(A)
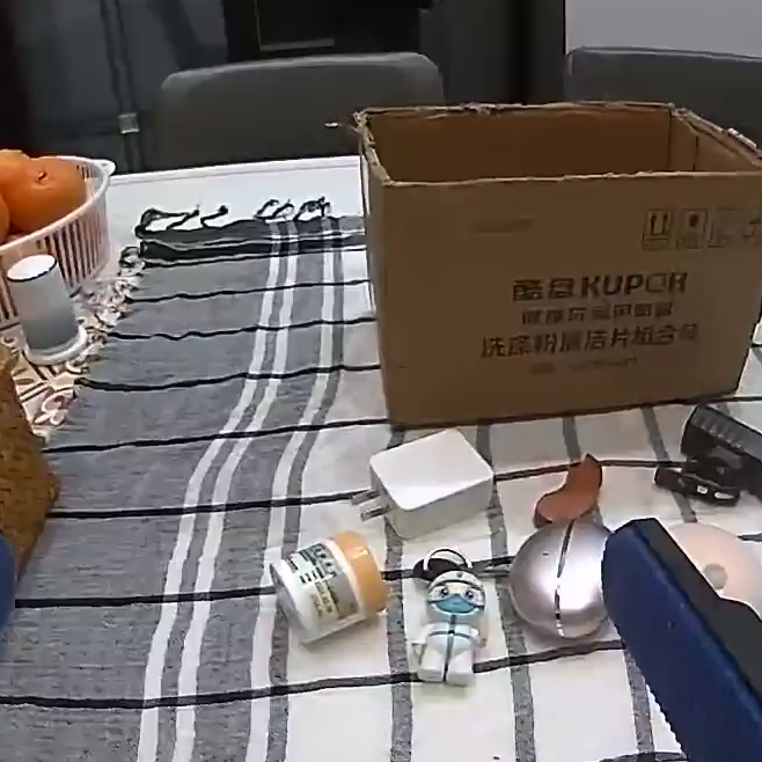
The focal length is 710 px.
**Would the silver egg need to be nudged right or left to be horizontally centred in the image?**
left

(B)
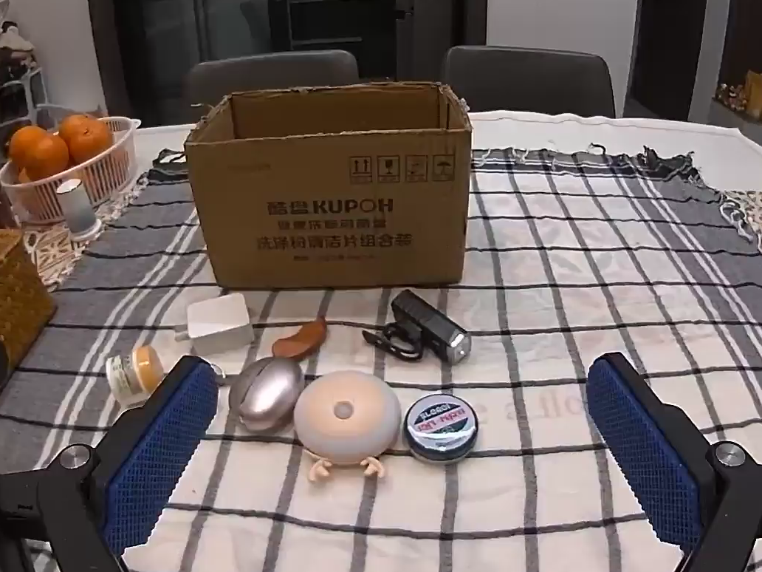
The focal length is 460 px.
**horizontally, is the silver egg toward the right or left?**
left

